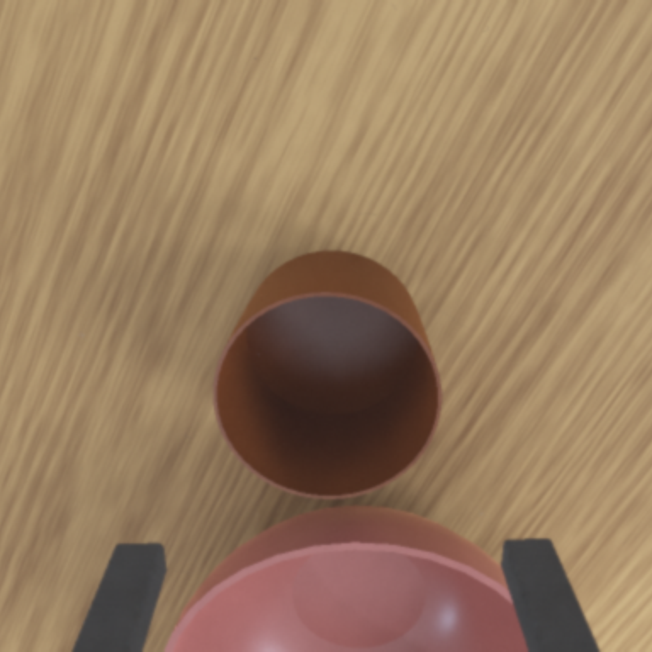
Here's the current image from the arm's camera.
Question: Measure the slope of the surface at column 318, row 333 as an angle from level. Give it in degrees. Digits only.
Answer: 0

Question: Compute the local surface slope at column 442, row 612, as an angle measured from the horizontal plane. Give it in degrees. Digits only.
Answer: 15

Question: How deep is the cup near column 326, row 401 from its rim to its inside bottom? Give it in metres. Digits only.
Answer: 0.059

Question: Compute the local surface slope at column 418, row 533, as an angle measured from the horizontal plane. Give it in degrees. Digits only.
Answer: 80

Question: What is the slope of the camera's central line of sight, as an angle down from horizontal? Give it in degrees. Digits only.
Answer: 69

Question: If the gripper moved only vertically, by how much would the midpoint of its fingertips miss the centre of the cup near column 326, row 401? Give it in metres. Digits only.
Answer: 0.009

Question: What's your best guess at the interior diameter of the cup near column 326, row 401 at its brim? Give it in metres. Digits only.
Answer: 0.075

